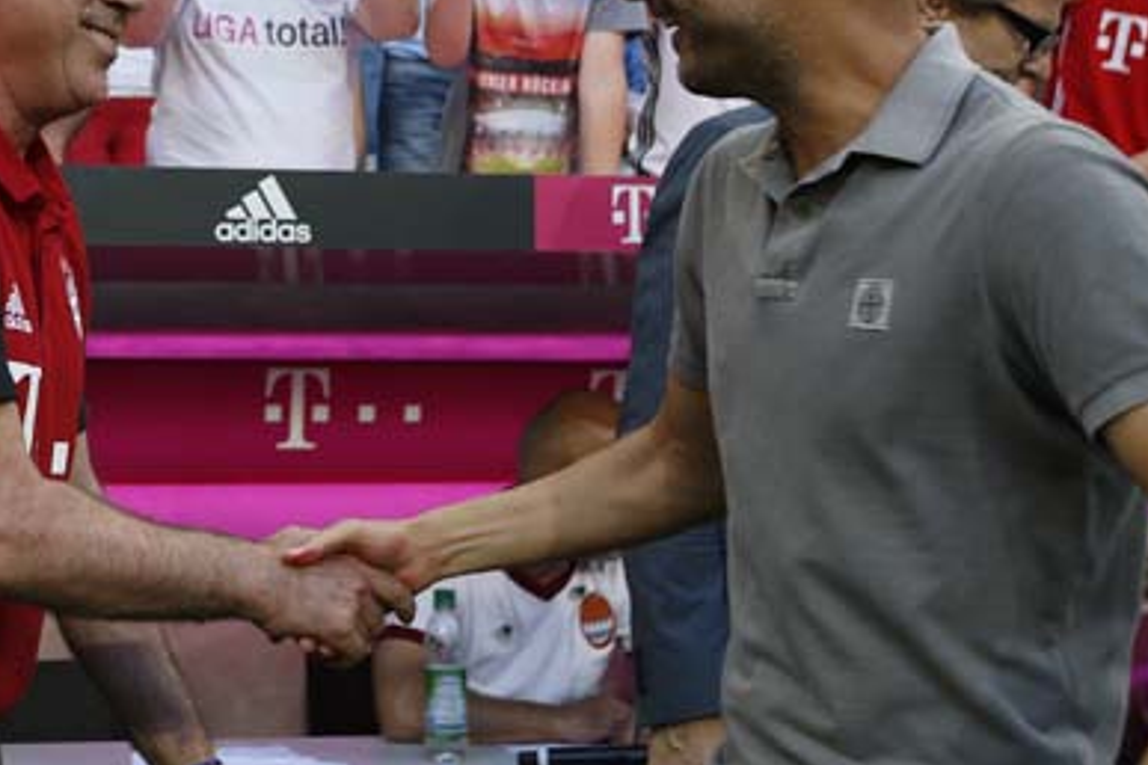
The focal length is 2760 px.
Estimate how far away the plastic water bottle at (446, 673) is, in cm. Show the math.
Endpoints: (447, 586), (446, 760)
Actual size ≈ 37.8 cm
Size in the image = √((447 − 446)² + (760 − 586)²) = 174 px
Depth = focal length × actual size / size in the image = 2760 × 37.8 / 174 = 599.6 cm
